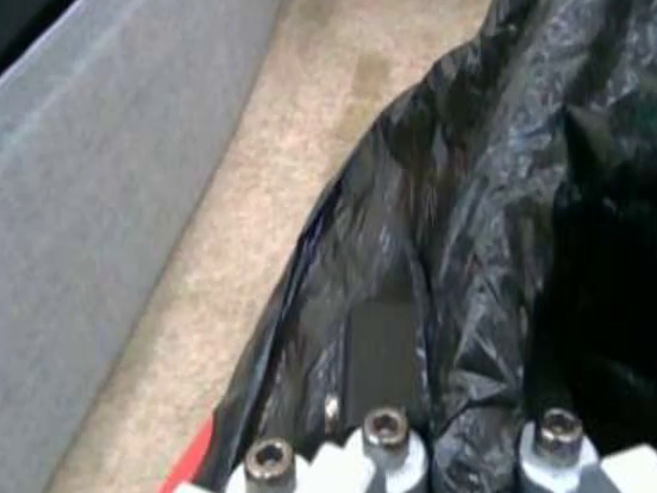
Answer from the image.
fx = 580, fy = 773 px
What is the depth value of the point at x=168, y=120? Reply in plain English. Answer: Looks like 55.6 centimetres.
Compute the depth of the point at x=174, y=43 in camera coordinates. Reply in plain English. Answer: Somewhere near 55.9 centimetres.
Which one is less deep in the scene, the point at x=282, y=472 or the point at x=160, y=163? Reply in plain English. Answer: Should be the point at x=282, y=472.
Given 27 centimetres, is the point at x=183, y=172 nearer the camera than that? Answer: no
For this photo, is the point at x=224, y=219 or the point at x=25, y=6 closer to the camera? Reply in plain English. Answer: The point at x=25, y=6 is closer to the camera.
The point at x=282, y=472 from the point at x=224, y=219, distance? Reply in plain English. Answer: 53.0 centimetres
